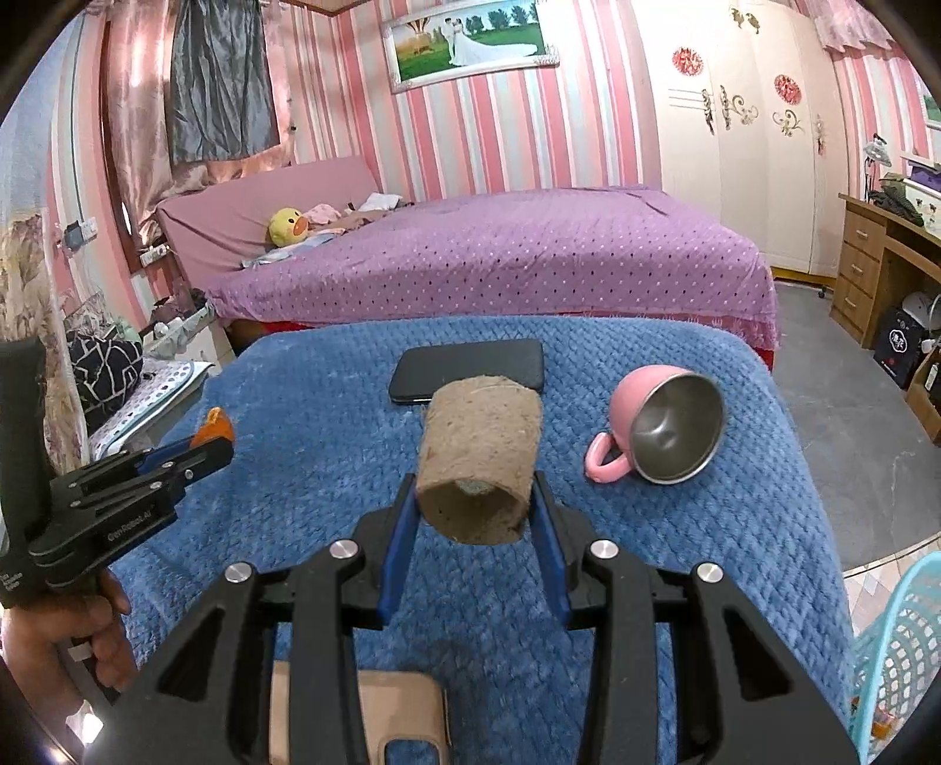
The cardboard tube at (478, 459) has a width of 4.0 centimetres.
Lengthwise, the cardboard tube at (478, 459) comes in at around 6.4 centimetres.
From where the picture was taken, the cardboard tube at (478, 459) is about 10.8 centimetres away.
